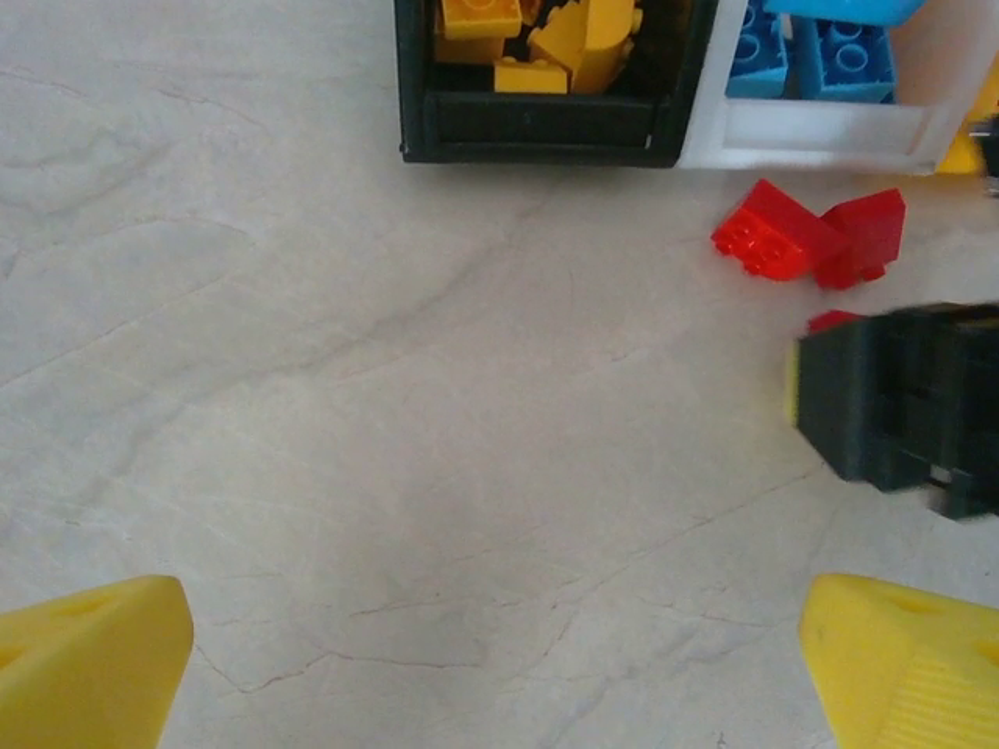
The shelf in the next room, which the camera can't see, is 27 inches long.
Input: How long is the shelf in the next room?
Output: 27 inches
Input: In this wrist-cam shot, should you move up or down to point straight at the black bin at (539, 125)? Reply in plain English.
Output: Per the wrist feed, pointing the jaws at the black bin at (539, 125) needs a move up.
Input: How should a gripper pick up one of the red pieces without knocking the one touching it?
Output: Grip its sides and lift slowly
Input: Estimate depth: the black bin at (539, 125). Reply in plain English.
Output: The depth of the black bin at (539, 125) is 25.1 cm.
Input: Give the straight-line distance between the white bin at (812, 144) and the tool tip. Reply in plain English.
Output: Distance from the fingertips to the white bin at (812, 144): 26.0 cm.
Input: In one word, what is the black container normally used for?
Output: Storage
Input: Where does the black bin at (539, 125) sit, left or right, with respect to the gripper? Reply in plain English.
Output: The black bin at (539, 125) is positioned to the gripper's right.
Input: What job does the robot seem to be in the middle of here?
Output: It seems to be sorting toy bricks into containers by colour.
